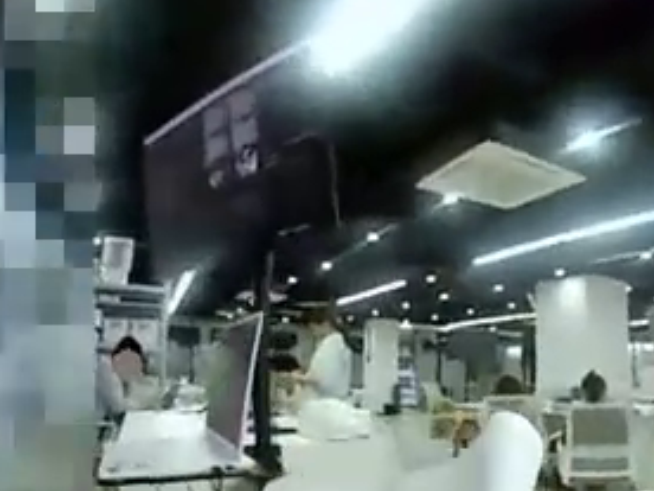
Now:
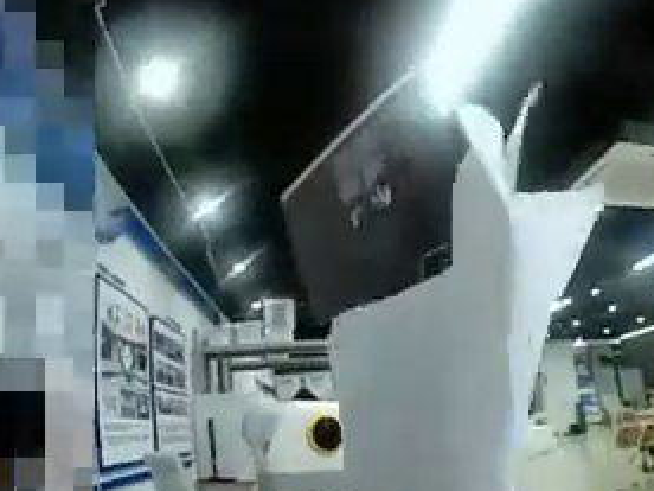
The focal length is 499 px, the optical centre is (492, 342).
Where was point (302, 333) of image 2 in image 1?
[136, 276]
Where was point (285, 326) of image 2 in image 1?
[121, 267]
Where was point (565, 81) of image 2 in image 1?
[451, 79]
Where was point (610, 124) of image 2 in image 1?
[483, 123]
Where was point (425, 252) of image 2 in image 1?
[284, 228]
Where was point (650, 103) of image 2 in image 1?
[529, 113]
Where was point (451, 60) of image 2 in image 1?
[347, 27]
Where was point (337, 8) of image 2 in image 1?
out of view
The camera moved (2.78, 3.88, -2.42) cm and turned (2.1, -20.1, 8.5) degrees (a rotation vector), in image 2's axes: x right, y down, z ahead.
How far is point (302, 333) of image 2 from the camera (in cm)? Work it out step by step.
Match in image 1: (136, 276)
Lens distortion: too large to triangulate
Depth ≈ 518.3 cm
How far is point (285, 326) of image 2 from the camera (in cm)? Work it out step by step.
Match in image 1: (121, 267)
Lens distortion: too large to triangulate
Depth ≈ 481.2 cm
